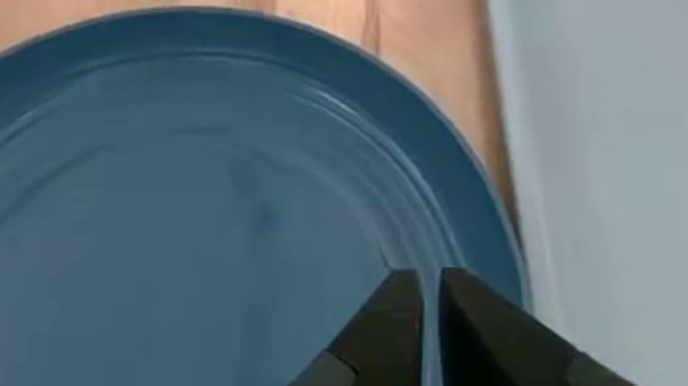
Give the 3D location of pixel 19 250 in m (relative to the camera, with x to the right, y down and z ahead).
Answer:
(-0.122, 0.021, 0.248)

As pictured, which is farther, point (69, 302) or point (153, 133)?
point (153, 133)

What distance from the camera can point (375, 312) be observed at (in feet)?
0.280

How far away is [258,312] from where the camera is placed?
23.3 cm

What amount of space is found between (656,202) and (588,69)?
63 millimetres

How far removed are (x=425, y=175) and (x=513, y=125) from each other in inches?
1.43

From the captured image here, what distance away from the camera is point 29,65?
25.6cm

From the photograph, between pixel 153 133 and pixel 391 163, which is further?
pixel 153 133

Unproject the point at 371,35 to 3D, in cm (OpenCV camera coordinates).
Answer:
(1.2, -6.9, 28.3)

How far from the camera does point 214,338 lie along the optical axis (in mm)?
230

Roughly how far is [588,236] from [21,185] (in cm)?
21.5

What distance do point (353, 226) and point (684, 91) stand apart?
0.481ft

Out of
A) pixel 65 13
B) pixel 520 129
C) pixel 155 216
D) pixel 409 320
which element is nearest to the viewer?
pixel 409 320

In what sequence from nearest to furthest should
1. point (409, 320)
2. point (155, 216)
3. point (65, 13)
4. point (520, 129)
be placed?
point (409, 320), point (520, 129), point (155, 216), point (65, 13)

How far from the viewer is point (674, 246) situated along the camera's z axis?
0.232 m

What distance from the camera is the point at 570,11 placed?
0.919 feet

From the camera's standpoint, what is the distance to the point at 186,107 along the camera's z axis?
0.863 feet

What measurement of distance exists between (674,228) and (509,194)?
0.199ft

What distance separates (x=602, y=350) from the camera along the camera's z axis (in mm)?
217

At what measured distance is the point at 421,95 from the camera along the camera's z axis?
0.234m

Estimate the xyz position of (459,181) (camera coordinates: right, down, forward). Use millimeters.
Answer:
(41, -4, 227)

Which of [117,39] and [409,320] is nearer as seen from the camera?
[409,320]

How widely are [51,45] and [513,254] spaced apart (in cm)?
19.2
